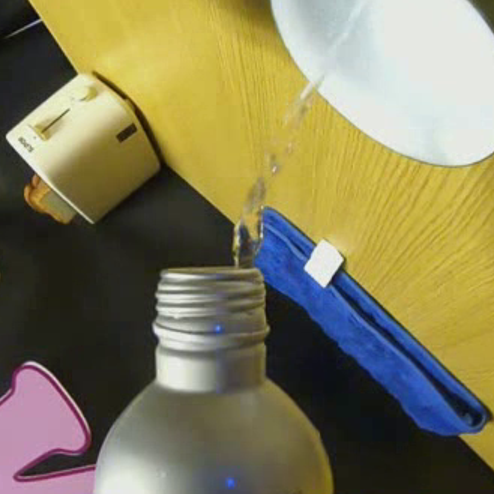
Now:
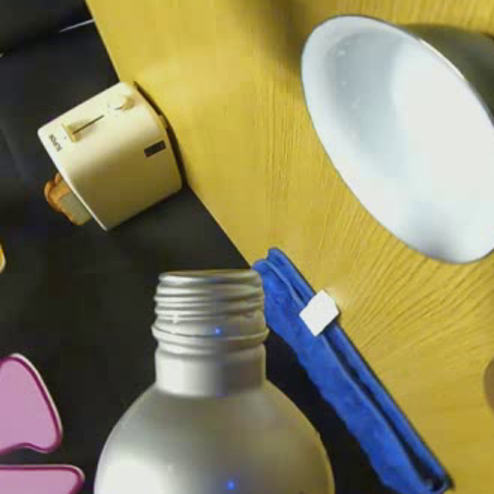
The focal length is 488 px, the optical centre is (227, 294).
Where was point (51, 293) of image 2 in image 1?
[52, 294]
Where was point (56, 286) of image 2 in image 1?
[55, 286]
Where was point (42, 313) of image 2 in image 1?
[46, 316]
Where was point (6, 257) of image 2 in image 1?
out of view
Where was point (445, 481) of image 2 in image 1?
[483, 413]
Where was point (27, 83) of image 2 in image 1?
out of view
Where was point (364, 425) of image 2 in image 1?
[389, 370]
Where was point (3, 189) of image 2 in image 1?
out of view
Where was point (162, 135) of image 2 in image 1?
[132, 118]
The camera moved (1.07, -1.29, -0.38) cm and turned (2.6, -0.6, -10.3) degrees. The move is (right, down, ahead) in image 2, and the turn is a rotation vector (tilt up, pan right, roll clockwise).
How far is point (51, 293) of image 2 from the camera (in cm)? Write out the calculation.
Match in image 1: (52, 294)
Lens distortion: too large to triangulate
Depth ≈ 72.6 cm
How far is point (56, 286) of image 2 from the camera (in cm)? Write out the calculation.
Match in image 1: (55, 286)
Lens distortion: too large to triangulate
Depth ≈ 73.2 cm
